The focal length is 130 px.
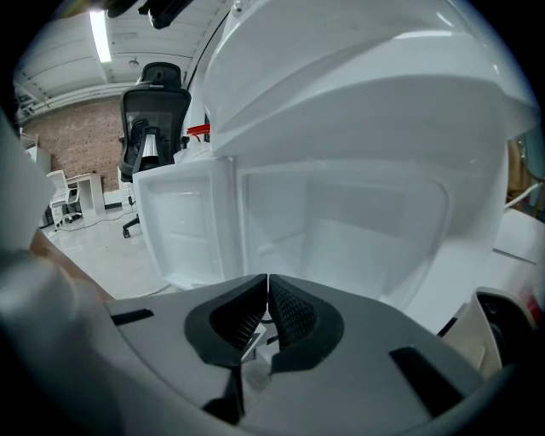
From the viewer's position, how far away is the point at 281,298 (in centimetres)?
8.3

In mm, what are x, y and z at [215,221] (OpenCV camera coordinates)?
(-107, 12, 229)

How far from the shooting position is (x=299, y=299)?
0.223 ft

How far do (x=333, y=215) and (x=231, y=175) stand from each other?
0.215 metres

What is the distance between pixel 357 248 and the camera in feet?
0.746

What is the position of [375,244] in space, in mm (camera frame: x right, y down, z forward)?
(193, 55, 198)

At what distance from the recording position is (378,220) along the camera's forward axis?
7.50 inches

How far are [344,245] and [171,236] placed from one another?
43.3 cm

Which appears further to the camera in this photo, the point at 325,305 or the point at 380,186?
the point at 380,186

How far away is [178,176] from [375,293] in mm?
486

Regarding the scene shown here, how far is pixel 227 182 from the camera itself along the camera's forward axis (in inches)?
8.14

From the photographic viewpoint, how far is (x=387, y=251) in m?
0.182

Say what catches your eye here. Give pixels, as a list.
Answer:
- office chair (153, 119)

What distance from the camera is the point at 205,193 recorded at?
25.1cm

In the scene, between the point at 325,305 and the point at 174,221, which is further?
the point at 174,221

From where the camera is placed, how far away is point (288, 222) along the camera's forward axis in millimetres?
284

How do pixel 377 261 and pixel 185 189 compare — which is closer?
pixel 377 261
